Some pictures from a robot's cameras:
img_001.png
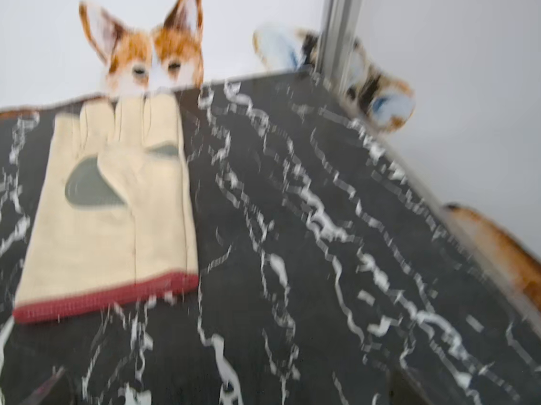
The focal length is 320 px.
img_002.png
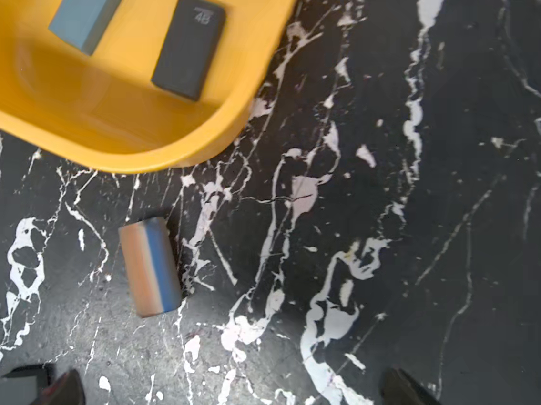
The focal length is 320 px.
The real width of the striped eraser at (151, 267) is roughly 2.5 cm.
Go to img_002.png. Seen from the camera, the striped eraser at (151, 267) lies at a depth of 15.8 cm.
